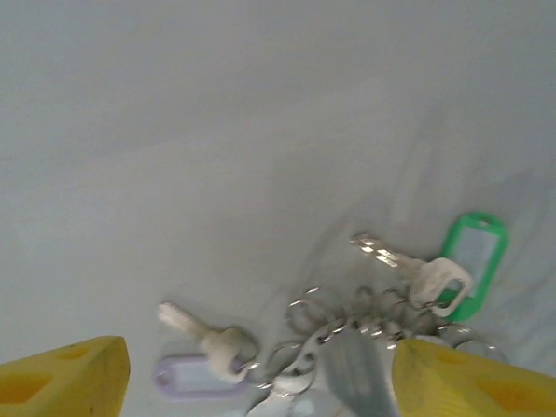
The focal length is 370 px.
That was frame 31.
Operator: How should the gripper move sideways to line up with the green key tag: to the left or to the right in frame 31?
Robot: Right.
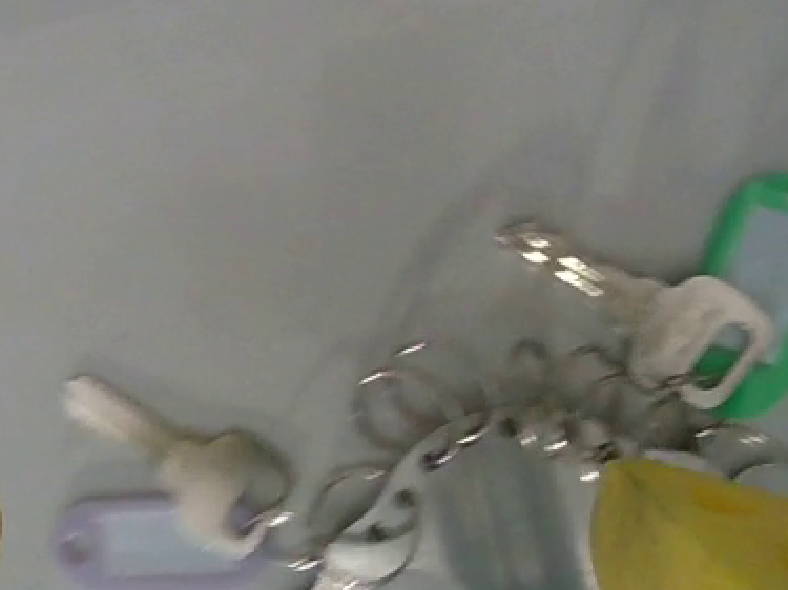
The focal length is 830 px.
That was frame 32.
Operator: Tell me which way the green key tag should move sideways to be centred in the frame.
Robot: Left.
